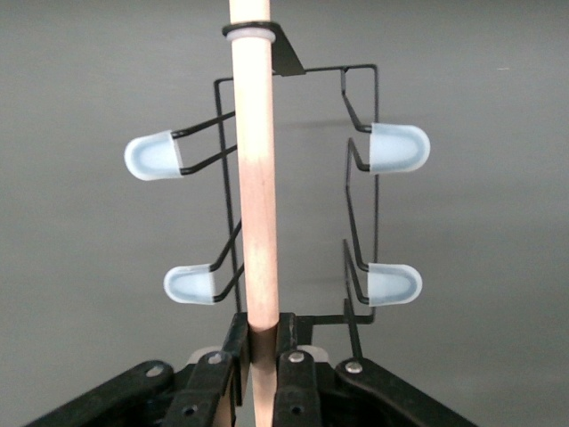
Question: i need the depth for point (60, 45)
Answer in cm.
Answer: The depth is 47.4 centimetres.

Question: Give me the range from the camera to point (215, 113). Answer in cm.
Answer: The camera is 50.0 centimetres from point (215, 113).

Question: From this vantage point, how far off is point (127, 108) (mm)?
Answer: It's roughly 496 millimetres from the lens.

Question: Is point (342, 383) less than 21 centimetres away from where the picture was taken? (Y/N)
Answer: Y

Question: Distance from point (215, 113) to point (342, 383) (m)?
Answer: My estimate is 0.455 metres.

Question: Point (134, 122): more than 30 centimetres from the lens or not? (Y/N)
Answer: Y

